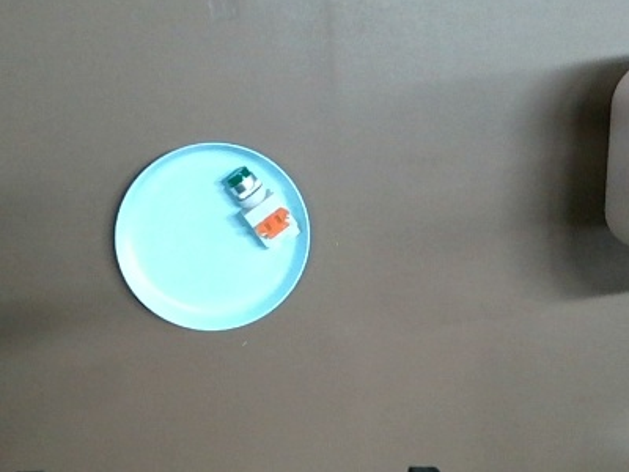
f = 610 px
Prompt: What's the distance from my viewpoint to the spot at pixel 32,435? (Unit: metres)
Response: about 0.597 m

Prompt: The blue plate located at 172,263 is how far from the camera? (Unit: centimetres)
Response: about 58.2 cm

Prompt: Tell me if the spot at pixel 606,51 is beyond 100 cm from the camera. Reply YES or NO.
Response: NO

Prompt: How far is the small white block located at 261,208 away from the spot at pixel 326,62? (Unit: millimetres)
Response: about 149 mm

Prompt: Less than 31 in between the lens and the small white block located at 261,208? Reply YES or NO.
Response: YES

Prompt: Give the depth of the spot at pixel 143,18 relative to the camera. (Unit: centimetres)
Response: about 52.8 cm

